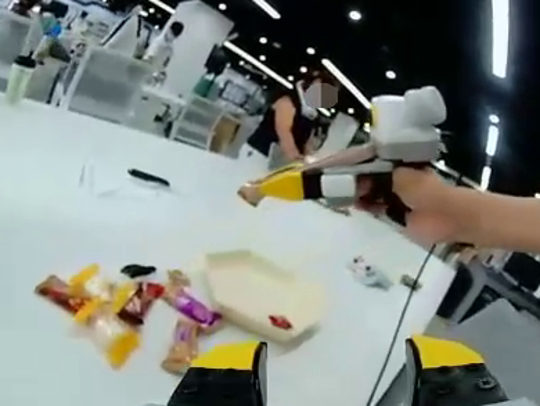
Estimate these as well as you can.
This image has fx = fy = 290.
- How far from the shallow beige tray at 259,294 is the spot at pixel 475,394?
- Approx. 45.1 cm.
- Compare the spot at pixel 475,394 with the shallow beige tray at 259,294: which one is closer to the camera?
- The spot at pixel 475,394.
- the spot at pixel 272,182 vs the spot at pixel 216,139, which is further away
- The spot at pixel 216,139.
- How far off is the spot at pixel 216,139 from the spot at pixel 370,230?
- Approx. 270.8 cm.
- Tell me which of the spot at pixel 370,230 and the spot at pixel 161,157 sits nearer to the lens.
- The spot at pixel 161,157.
- Tell me if the spot at pixel 115,319 is nearer to the camera than 61 cm.
- Yes.
